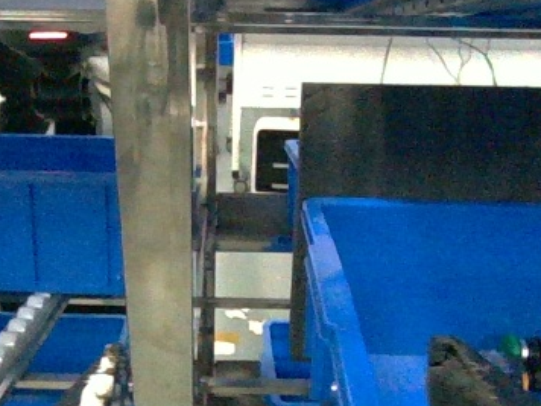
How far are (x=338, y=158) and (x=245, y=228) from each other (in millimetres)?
525

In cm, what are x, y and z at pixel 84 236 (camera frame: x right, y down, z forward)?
(-23.2, 4.2, 75.5)

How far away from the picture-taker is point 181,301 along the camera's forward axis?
0.32 meters

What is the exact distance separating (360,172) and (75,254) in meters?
0.39

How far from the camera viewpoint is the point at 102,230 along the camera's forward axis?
753 mm

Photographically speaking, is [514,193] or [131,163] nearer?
[131,163]

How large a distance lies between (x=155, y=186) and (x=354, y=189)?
33.1 centimetres

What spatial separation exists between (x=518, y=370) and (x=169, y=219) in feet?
1.37

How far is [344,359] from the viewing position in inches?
13.31

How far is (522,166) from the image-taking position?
59.2 cm

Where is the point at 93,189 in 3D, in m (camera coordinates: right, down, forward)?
(-0.213, -0.017, 0.734)

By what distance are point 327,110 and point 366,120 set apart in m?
0.04

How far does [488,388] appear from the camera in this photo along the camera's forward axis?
0.08 meters

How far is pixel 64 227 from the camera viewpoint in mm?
749

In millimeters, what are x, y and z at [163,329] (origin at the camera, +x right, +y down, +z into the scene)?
(-57, 67, 324)

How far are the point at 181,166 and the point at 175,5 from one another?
2.81 inches

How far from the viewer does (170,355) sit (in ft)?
1.09

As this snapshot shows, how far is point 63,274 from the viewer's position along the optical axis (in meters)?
0.77

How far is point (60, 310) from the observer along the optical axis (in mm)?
786
